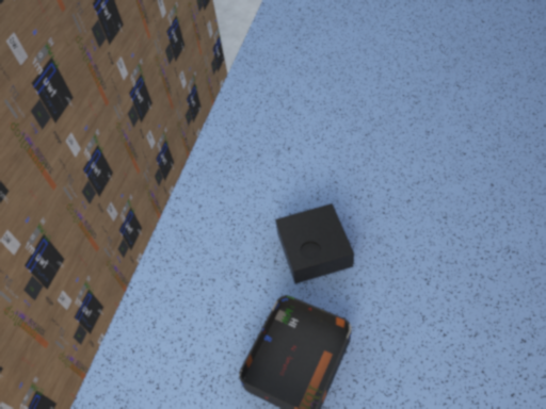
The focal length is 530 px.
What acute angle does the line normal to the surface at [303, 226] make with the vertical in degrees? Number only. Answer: 0
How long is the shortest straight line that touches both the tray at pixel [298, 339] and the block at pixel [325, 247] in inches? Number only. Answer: 1.0
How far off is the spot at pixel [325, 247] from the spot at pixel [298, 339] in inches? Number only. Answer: 4.1
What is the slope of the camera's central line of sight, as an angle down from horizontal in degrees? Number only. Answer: 54
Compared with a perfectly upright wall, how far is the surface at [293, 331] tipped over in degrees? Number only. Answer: 90
